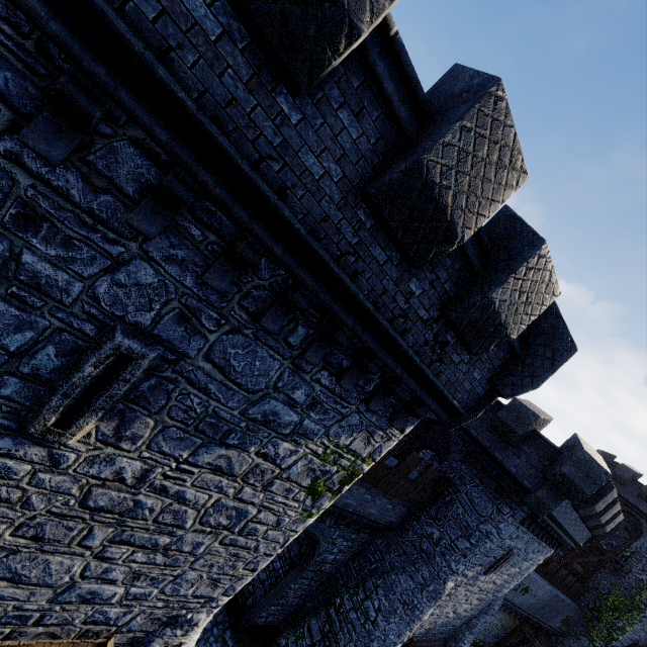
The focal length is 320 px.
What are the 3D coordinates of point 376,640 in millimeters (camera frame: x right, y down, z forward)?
(2284, 13639, 13922)

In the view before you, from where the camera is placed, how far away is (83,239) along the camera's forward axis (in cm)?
353

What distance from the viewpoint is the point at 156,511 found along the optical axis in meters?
5.76

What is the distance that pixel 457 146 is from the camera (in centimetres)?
360

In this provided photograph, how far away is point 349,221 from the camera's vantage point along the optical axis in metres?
4.09

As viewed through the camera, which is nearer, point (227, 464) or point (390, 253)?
point (390, 253)

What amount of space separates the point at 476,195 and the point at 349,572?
18.8 meters

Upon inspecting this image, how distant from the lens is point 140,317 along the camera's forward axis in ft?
13.6

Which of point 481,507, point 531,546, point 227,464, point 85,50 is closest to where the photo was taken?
point 85,50

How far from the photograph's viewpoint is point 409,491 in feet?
47.3

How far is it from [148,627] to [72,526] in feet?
13.5

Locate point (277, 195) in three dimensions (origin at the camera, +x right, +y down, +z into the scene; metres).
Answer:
(-0.51, -1.43, 3.62)

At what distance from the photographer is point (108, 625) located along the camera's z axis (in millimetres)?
6719

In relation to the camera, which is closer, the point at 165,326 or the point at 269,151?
the point at 269,151

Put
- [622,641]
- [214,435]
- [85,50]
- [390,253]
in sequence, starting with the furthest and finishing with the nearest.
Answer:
[622,641] > [214,435] > [390,253] > [85,50]

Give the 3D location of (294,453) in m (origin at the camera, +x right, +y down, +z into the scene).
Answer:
(-0.58, 2.59, 6.46)

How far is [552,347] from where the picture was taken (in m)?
6.84

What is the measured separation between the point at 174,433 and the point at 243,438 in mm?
1158

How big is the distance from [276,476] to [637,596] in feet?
131

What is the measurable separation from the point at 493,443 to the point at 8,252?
17.6 meters

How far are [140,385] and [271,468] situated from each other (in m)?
3.13

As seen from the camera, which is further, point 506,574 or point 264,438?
point 506,574

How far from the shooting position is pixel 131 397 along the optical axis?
460 centimetres
